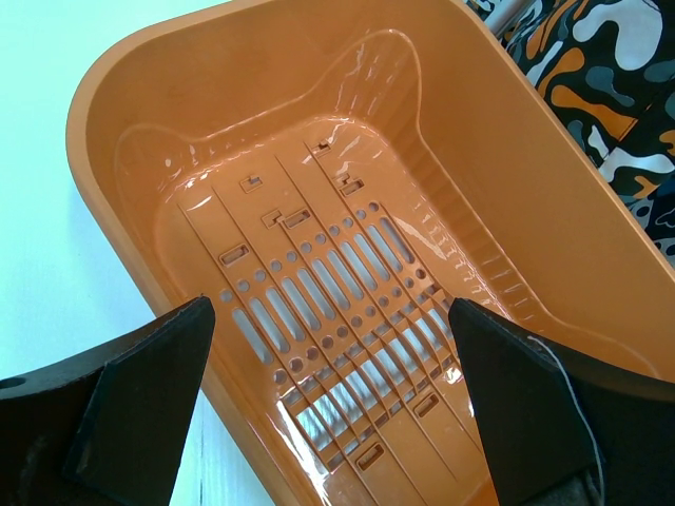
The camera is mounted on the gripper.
Along the optical axis, the spot at pixel (552, 335) is offset behind the spot at pixel (226, 23) by 0.135 m.
Measured from the camera, the farther of the spot at pixel (242, 129) and the spot at pixel (182, 435) is the spot at pixel (242, 129).
In camera coordinates, the spot at pixel (579, 397) has a depth of 0.074 m.
The distance from the camera to the spot at pixel (267, 488) is 0.167 m.
The scene depth at the spot at pixel (327, 296) is 0.354 m.
The spot at pixel (552, 335) lies at a distance from the spot at pixel (242, 129) of about 0.322 m.
